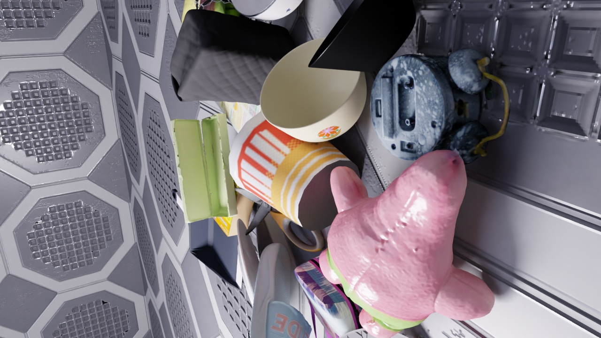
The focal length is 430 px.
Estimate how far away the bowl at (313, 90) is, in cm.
47.5
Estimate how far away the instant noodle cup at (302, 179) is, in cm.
52.8
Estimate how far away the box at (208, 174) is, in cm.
77.0
